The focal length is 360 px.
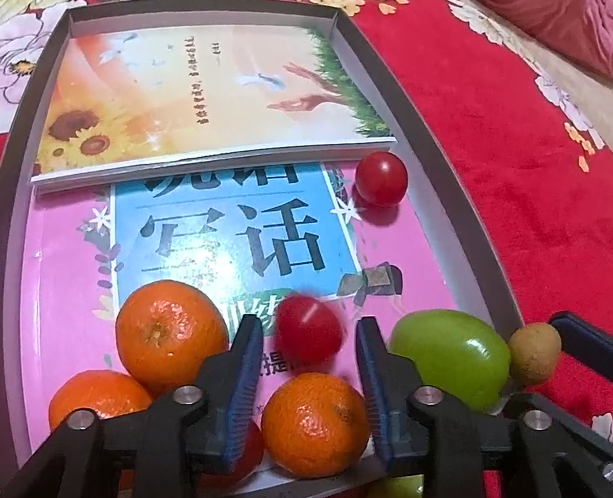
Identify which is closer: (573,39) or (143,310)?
(143,310)

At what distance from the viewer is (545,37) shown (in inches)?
19.07

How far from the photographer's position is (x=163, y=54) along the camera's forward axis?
204 millimetres

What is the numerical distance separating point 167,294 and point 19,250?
0.089 meters

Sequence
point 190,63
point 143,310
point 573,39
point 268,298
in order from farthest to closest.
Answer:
point 573,39 → point 190,63 → point 268,298 → point 143,310

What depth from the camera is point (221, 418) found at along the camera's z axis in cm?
7.6

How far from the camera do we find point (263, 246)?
167 mm

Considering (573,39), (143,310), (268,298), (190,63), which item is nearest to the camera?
(143,310)

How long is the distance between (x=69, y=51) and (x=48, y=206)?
12.9 centimetres

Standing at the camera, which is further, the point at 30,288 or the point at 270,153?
the point at 270,153

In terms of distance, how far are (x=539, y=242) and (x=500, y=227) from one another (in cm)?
4.2

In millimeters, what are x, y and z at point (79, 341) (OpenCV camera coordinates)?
(-93, 39, 125)

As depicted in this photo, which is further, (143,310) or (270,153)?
(270,153)

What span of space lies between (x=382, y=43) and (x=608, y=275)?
281 mm

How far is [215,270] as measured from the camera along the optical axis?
0.511 ft

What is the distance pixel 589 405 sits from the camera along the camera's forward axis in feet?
0.540

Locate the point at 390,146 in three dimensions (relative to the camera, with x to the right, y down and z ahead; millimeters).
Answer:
(51, -61, 209)

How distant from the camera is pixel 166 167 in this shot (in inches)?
6.47

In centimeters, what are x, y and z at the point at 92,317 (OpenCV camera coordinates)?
(-8.9, 2.9, 13.1)

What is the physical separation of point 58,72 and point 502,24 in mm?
625

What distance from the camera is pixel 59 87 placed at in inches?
6.69

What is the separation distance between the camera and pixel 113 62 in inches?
7.50

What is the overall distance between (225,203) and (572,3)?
695 mm
